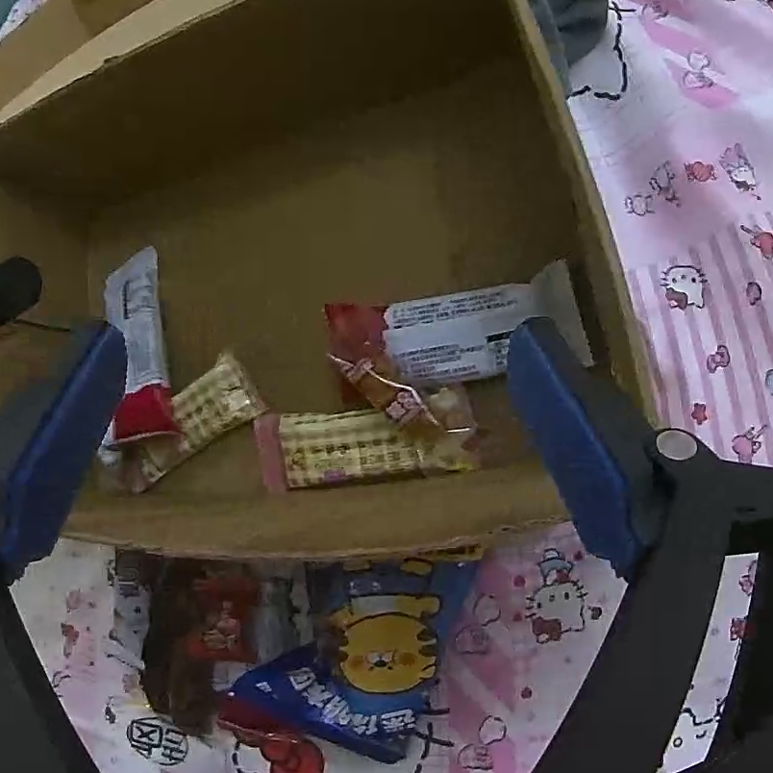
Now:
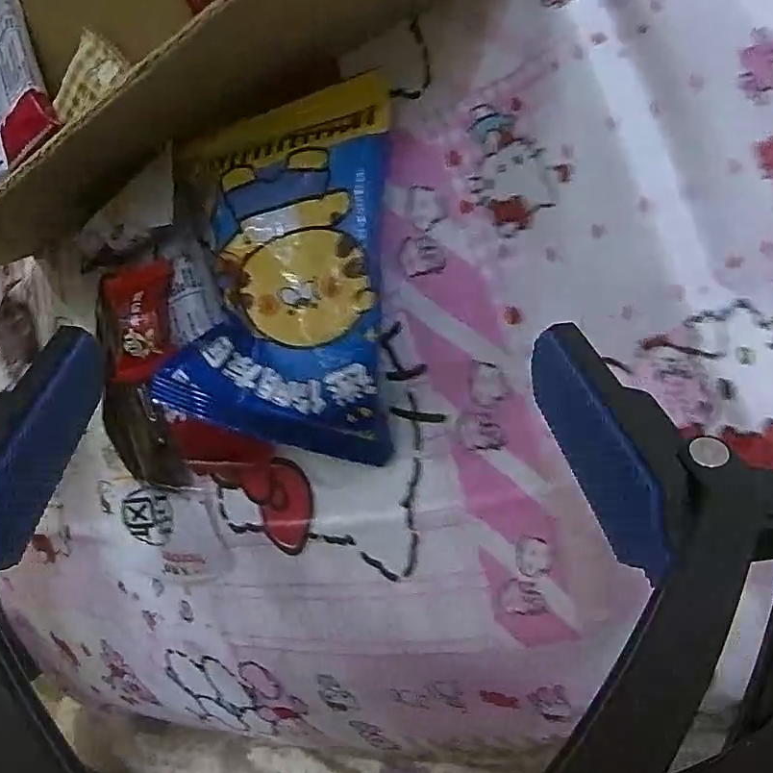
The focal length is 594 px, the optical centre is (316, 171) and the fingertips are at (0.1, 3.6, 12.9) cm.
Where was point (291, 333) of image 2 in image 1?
[367, 682]
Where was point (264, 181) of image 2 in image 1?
[378, 572]
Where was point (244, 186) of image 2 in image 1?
[360, 571]
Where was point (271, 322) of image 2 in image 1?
[355, 674]
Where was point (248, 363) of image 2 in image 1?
[321, 689]
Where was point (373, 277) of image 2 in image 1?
[439, 656]
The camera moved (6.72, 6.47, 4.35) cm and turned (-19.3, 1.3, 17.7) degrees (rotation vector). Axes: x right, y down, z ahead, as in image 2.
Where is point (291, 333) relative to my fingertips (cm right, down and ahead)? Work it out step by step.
In image 1: (367, 682)
Lens distortion: too large to triangulate
Depth by eye ≈ 16.0 cm
Right of the camera = (x − centre x) × depth / focal length = (291 − 316) × 16.0 / 594 = -0.7 cm
Down from the camera = (y − centre y) × depth / focal length = (333 − 171) × 16.0 / 594 = 4.4 cm
From the fingertips = (right, down, depth) − fingertips = (-0.7, 4.4, 16.0) − (0.1, 3.6, 12.9) = (-0.8, 0.8, 3.1) cm
Between the fingers? no
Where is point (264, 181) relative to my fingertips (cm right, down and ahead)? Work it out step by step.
In image 1: (378, 572)
Lens distortion: too large to triangulate
Depth by eye ≈ 17.5 cm
Right of the camera = (x − centre x) × depth / focal length = (264 − 316) × 17.5 / 594 = -1.5 cm
Down from the camera = (y − centre y) × depth / focal length = (181 − 171) × 17.5 / 594 = 0.3 cm
From the fingertips = (right, down, depth) − fingertips = (-1.5, 0.3, 17.5) − (0.1, 3.6, 12.9) = (-1.6, -3.3, 4.6) cm
Between the fingers? no
